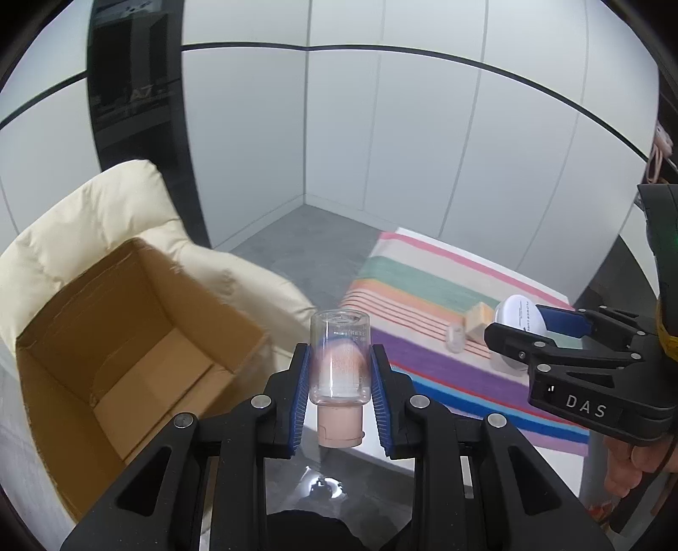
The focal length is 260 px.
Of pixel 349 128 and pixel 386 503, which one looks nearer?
pixel 386 503

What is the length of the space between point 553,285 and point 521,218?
0.43 m

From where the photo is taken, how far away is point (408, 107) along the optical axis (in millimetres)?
962

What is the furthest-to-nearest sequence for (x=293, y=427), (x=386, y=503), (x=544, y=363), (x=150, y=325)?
(x=386, y=503)
(x=150, y=325)
(x=544, y=363)
(x=293, y=427)

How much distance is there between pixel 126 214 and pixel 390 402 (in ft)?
1.88

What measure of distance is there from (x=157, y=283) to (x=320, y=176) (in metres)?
1.32

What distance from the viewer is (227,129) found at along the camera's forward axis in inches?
35.35

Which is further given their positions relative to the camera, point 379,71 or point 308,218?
point 308,218

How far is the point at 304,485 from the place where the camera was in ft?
1.88

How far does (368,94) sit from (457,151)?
507mm

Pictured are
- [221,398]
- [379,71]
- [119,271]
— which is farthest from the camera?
[379,71]

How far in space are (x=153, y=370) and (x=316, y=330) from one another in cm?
42.9

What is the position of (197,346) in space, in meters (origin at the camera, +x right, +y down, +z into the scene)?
(-0.254, 0.110, 0.415)

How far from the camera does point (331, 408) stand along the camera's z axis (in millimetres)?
104

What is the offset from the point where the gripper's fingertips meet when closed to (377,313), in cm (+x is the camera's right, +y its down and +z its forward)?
(7.0, 1.4, 32.3)

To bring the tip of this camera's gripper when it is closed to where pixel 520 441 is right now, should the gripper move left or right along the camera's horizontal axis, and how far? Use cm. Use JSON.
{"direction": "right", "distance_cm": 5.2}

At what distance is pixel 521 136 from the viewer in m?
0.76

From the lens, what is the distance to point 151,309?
379 millimetres

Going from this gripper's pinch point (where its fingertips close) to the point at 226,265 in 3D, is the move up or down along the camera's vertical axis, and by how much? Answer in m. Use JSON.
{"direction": "up", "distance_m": 0.071}

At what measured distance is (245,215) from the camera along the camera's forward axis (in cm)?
125.5

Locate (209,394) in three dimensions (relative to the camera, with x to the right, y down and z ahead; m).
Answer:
(-0.206, 0.174, 0.357)

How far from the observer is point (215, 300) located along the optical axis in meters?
0.24

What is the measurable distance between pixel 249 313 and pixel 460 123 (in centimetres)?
112.6

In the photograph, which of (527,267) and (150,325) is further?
(527,267)

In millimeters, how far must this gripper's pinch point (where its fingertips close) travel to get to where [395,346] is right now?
299

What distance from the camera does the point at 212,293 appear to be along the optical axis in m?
0.24

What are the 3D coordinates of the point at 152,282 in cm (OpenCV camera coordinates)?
(-30.7, -0.7, 35.4)
